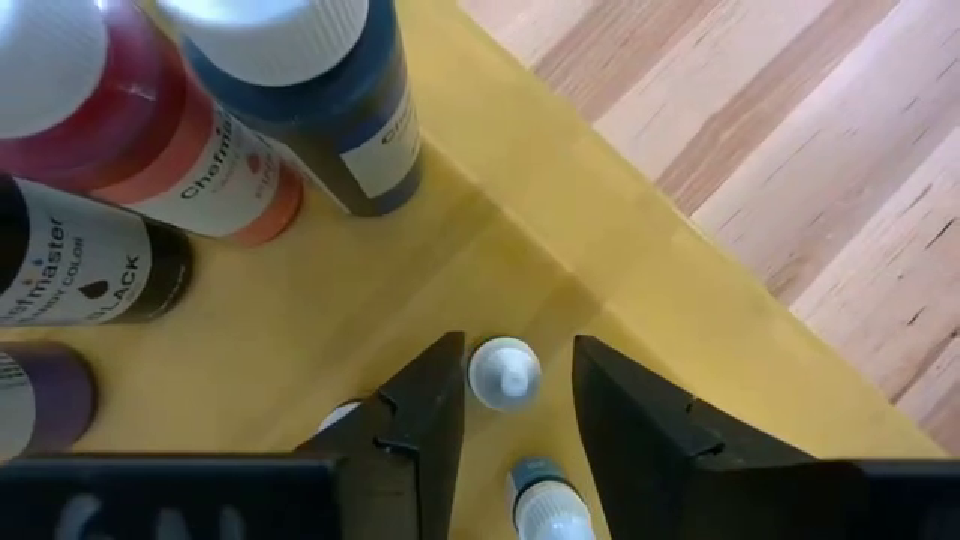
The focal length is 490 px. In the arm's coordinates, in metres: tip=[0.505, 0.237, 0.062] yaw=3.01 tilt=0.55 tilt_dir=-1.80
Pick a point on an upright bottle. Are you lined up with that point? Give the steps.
Upright bottle: pixel (504, 372)
Spot straight below the gripper: (528, 358)
Error right in the picture ≈ -0.006 m
Error up in the picture ≈ -0.003 m
Picture right, in the arm's axes = (cos(yaw), sin(yaw)) = (cos(3.01), sin(3.01)) = (-0.991, 0.131)
Picture up, in the arm's axes = (-sin(yaw), cos(yaw)) = (-0.131, -0.991)
Move = error right · picture right + error up · picture up = -0.006 · (-0.991, 0.131) + (-0.003) · (-0.131, -0.991) = (0.006, 0.002) m
New position = tip + move = (0.505, 0.237) + (0.006, 0.002) = (0.511, 0.239) m
Length of the move = √(0.006² + 0.002²) = 0.006 m
Lined up (within 0.02 m)? 0.006 < 0.02, so yes
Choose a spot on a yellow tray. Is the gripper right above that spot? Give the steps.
Yellow tray: pixel (659, 239)
Spot straight below the gripper: (528, 358)
Error right in the picture ≈ 0.049 m
Error up in the picture ≈ 0.039 m
Picture right, in the arm's axes = (cos(yaw), sin(yaw)) = (cos(3.01), sin(3.01)) = (-0.991, 0.131)
Picture up, in the arm's axes = (-sin(yaw), cos(yaw)) = (-0.131, -0.991)
Move = error right · picture right + error up · picture up = 0.049 · (-0.991, 0.131) + 0.039 · (-0.131, -0.991) = (-0.054, -0.032) m
New position = tip + move = (0.505, 0.237) + (-0.054, -0.032) = (0.451, 0.205) m
Length of the move = √((-0.054)² + (-0.032)²) = 0.063 m
Lined up (within 0.02 m)? 0.063 ≥ 0.02, so no
